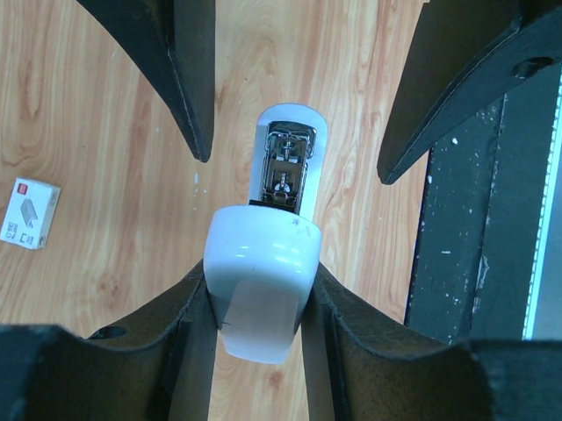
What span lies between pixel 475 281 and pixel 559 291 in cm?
9.1

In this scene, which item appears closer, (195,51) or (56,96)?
(195,51)

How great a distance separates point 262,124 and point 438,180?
265 millimetres

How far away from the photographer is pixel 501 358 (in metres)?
0.034

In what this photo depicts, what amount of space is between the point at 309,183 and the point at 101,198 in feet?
0.791

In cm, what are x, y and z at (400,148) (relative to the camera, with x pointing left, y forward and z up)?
(-4.5, 14.5, 2.3)

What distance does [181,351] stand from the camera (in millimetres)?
68

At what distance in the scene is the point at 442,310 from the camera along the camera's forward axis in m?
0.368

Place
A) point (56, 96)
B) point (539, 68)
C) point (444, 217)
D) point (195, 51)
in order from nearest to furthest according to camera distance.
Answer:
point (539, 68) < point (195, 51) < point (56, 96) < point (444, 217)

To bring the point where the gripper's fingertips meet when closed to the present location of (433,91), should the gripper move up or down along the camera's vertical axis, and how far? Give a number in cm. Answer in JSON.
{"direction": "up", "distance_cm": 5.6}

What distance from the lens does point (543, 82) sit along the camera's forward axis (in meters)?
0.375

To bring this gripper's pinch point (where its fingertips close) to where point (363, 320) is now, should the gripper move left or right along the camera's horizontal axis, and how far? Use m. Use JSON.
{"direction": "right", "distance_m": 0.027}

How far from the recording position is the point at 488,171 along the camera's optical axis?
14.61 inches

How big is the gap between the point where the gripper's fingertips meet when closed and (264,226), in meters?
0.064

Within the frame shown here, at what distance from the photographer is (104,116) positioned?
0.323 metres

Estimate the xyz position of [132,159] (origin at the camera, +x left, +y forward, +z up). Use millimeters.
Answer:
(131, 327, 45)

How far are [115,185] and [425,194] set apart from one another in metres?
0.285

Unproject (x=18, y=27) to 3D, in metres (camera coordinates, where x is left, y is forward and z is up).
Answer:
(0.224, 0.310, 0.156)

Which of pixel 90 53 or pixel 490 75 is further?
pixel 90 53

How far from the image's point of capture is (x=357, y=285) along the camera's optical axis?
359 millimetres

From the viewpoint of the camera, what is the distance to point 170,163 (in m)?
0.332

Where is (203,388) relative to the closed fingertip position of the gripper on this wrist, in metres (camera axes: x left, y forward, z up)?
(0.012, -0.053, -0.027)

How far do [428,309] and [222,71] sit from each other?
29.2 centimetres

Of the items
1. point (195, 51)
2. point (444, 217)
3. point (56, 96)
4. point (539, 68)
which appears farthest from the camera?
point (444, 217)

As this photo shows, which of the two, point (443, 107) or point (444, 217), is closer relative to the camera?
point (443, 107)

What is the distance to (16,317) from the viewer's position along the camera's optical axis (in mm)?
315

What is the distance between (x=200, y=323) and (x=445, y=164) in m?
0.336
